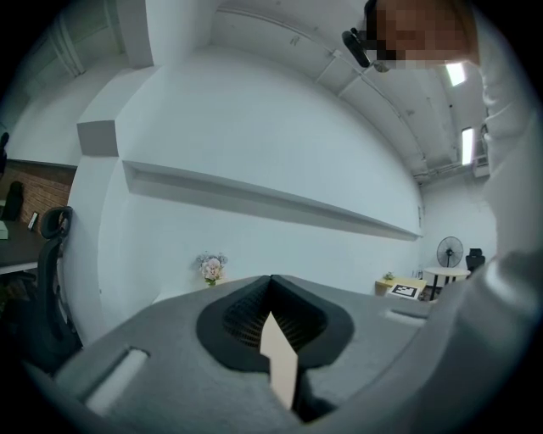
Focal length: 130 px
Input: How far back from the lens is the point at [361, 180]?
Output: 43.3 inches.
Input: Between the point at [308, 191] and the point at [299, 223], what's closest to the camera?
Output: The point at [308, 191].
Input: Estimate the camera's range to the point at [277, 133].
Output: 31.7 inches.
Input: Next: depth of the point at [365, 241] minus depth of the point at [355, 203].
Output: 9.1 inches.
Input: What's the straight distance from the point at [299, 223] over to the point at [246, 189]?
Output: 18.4 inches.
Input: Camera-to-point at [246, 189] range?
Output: 31.5 inches.
